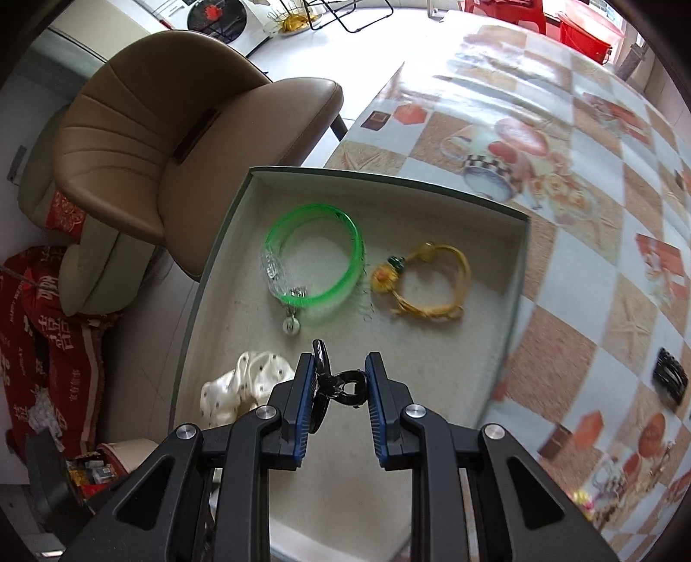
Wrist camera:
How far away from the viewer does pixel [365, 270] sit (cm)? 18.1cm
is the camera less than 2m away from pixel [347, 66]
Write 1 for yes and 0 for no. 1
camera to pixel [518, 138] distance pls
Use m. 0.159m
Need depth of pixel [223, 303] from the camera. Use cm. 21.1cm
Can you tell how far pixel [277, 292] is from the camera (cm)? 17.9cm
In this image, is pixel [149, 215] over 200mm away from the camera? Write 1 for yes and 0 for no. 1
